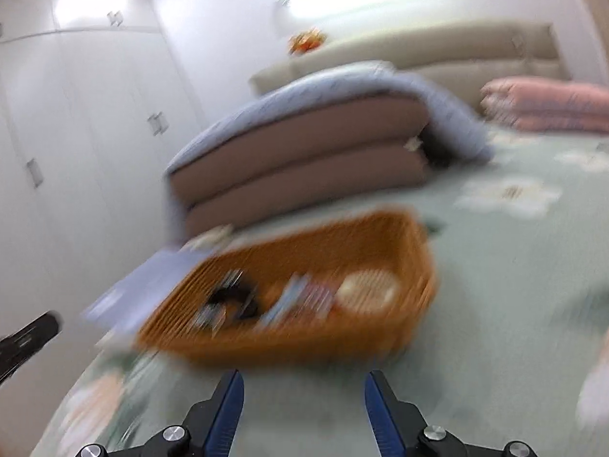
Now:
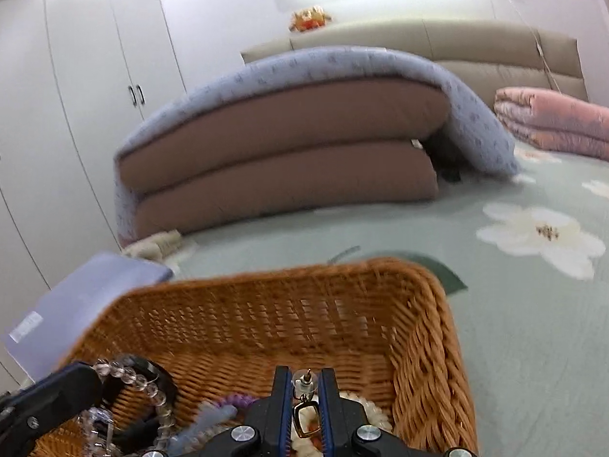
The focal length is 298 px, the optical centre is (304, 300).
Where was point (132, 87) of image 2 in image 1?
[152, 117]
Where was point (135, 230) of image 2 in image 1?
[186, 233]
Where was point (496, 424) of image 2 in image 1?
[460, 293]
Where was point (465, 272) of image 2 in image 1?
[441, 225]
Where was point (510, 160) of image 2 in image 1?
[483, 147]
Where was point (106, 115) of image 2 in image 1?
[133, 143]
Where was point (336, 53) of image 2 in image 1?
[336, 80]
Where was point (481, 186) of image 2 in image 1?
[463, 170]
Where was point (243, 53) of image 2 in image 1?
[251, 78]
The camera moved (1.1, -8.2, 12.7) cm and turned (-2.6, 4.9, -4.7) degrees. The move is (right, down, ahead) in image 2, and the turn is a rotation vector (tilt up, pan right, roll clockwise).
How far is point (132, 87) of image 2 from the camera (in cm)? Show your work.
Same point in image 1: (152, 117)
Lens distortion: too large to triangulate
Depth by eye ~ 107.7 cm
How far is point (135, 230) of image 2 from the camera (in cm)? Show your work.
Same point in image 1: (186, 233)
Lens distortion: too large to triangulate
Depth by eye ~ 57.5 cm
